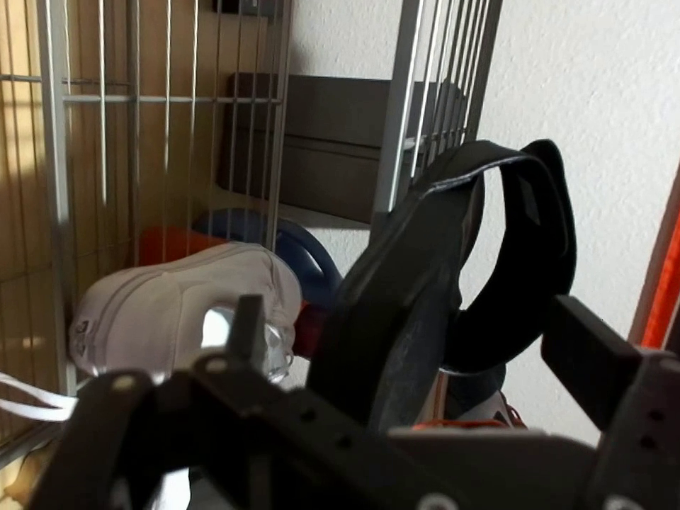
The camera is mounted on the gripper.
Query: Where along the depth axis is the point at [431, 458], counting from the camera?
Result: ~9.1 cm
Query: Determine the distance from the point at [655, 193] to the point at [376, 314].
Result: ~76.5 cm
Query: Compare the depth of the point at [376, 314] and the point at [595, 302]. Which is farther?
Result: the point at [595, 302]
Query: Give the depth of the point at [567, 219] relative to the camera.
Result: ~27.9 cm
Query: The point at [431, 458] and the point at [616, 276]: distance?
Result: ~85.0 cm
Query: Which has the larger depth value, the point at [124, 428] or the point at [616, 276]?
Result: the point at [616, 276]
